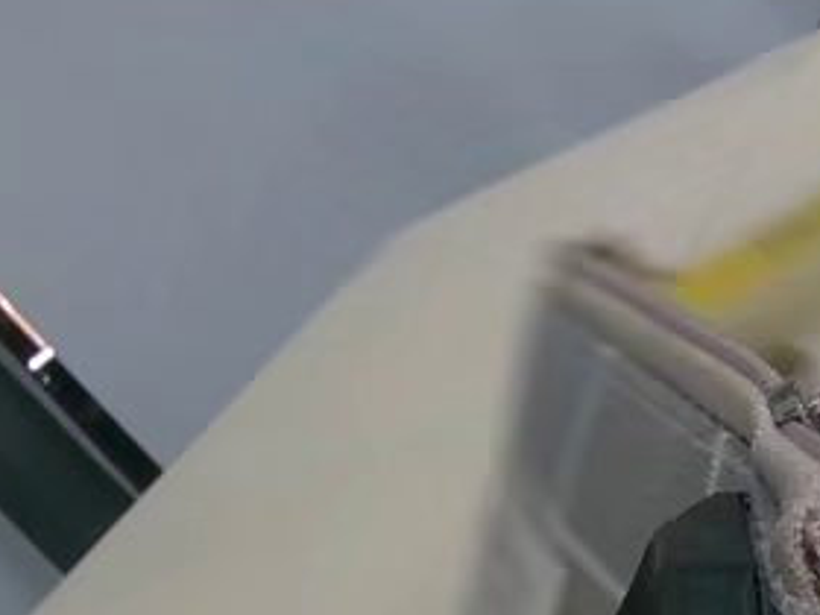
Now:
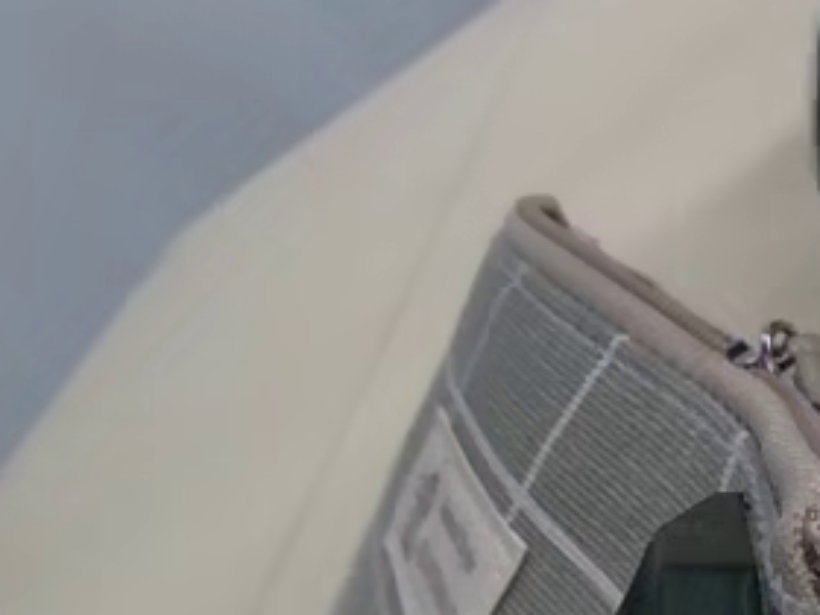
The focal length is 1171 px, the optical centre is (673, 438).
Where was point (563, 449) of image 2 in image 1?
moved
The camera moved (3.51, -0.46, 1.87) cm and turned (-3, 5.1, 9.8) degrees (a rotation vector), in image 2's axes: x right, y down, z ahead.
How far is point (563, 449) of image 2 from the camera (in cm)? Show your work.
Match in image 1: it moved, so can't triangulate
Depth ≈ 14.6 cm
